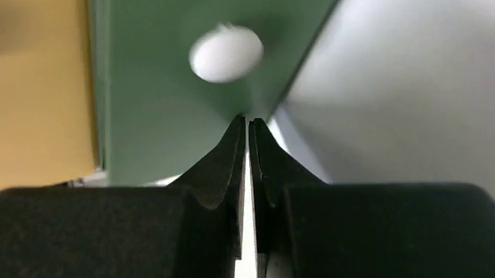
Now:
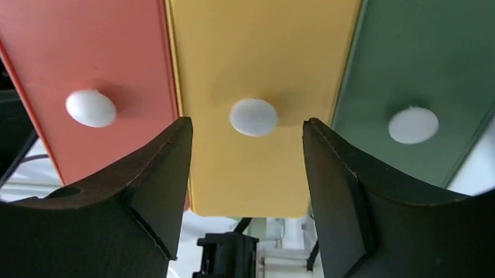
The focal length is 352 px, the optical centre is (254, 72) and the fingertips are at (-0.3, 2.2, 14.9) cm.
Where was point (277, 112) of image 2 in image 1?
out of view
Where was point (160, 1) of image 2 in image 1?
out of view
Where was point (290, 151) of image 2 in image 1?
[23, 89]
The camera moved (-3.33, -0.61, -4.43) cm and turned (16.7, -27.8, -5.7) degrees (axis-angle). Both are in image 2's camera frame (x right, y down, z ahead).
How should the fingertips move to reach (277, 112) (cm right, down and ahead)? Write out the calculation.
In image 1: out of view, so can't triangulate
Depth by eye ≈ 15.6 cm
Right of the camera = (x - centre x) * depth / focal length = (277 - 254) * 15.6 / 352 = 1.0 cm
Down from the camera = (y - centre y) * depth / focal length = (112 - 72) * 15.6 / 352 = 1.8 cm
From the fingertips = (right, down, depth) - fingertips = (1.0, 1.8, 15.6) - (-0.3, 2.2, 14.9) = (1.3, -0.4, 0.7) cm
Would the fingertips close on that exact spot? maybe
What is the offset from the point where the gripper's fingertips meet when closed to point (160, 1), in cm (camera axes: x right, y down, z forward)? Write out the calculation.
In image 1: out of view, so can't triangulate
Depth by eye ≈ 12.9 cm
Right of the camera = (x - centre x) * depth / focal length = (160 - 254) * 12.9 / 352 = -3.4 cm
Down from the camera = (y - centre y) * depth / focal length = (1 - 72) * 12.9 / 352 = -2.6 cm
From the fingertips = (right, down, depth) - fingertips = (-3.4, -2.6, 12.9) - (-0.3, 2.2, 14.9) = (-3.1, -4.8, -2.0) cm
Would the fingertips close on that exact spot? no
